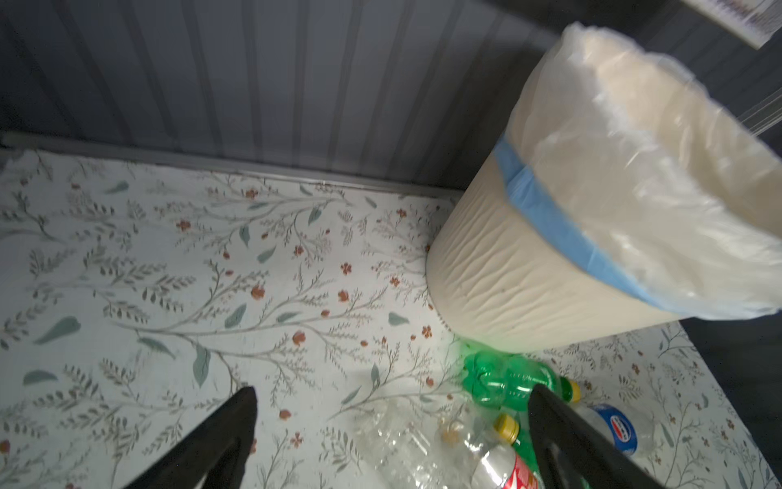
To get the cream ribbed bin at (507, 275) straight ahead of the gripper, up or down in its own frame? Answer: down
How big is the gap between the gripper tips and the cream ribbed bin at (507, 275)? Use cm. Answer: about 21.7 centimetres
